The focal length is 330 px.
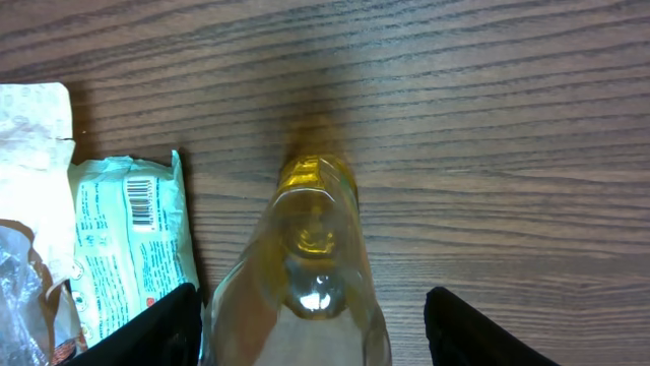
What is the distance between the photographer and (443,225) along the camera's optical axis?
0.638ft

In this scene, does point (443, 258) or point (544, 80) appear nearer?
point (544, 80)

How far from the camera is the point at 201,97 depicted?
7.02 inches

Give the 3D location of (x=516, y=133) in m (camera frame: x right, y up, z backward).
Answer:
(0.106, 0.026, -0.179)

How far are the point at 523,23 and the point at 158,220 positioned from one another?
8.37 inches

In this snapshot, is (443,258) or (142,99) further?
(443,258)

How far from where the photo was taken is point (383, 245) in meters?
0.199

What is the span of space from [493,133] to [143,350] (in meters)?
0.182

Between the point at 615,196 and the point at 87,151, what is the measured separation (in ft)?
0.998

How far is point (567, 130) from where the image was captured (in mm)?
178

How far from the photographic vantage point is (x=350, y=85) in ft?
0.573

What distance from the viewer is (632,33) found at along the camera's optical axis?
0.164m

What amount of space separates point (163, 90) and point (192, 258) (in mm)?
96

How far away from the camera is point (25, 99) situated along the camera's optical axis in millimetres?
167

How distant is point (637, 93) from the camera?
172mm

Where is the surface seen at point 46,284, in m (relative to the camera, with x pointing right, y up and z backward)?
(-0.153, -0.057, -0.181)

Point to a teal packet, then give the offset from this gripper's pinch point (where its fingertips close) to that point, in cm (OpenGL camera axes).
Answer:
(127,244), offset (-10.5, 0.1, -8.2)
